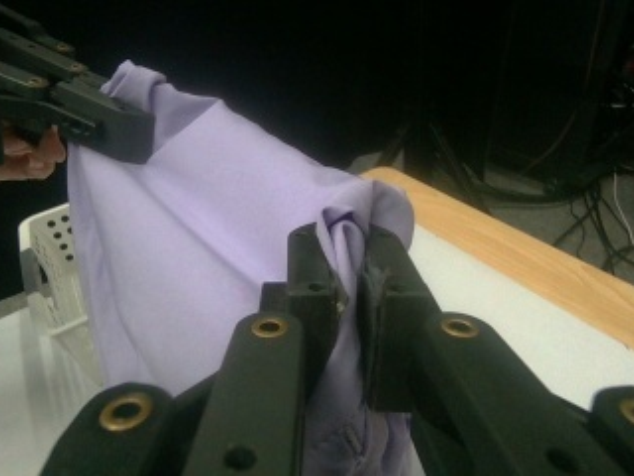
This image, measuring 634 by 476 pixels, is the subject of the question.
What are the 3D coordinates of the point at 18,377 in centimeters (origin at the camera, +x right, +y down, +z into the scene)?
(-27.6, 12.9, 38.3)

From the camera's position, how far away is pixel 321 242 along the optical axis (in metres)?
0.096

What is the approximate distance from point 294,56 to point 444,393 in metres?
1.350

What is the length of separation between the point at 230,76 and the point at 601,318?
1.090 m

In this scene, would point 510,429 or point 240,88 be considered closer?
point 510,429

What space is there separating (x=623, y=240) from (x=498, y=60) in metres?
0.694

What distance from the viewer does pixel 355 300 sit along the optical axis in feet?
0.296

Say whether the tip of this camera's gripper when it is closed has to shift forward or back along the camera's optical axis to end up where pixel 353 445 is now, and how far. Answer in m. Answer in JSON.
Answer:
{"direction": "back", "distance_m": 0.026}

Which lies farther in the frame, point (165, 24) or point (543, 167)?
point (543, 167)

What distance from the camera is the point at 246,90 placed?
4.126 feet

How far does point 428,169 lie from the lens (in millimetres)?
1636

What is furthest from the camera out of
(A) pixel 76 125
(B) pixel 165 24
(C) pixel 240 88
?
(C) pixel 240 88

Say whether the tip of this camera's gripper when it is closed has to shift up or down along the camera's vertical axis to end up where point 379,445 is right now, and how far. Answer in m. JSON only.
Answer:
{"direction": "down", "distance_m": 0.036}

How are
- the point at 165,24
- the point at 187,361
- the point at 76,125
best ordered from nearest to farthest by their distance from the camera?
the point at 187,361
the point at 76,125
the point at 165,24

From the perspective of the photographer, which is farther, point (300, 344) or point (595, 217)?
point (595, 217)

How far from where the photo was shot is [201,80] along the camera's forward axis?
1171 mm

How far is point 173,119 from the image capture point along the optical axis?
0.573ft

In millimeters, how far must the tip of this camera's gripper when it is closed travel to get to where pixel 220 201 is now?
52

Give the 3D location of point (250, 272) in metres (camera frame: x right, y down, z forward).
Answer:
(-0.018, 0.009, 0.116)

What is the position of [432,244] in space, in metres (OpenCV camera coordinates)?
(0.127, 0.008, 0.483)

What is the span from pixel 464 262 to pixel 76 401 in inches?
15.33

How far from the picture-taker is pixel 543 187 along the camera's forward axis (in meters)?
1.627

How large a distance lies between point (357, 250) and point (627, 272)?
1481mm

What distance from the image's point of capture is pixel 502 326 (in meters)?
0.386

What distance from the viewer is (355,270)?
94 millimetres

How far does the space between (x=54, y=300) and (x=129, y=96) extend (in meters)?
0.294

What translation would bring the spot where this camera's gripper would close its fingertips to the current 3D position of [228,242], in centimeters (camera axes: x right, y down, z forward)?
(-3.0, -0.5, 1.8)
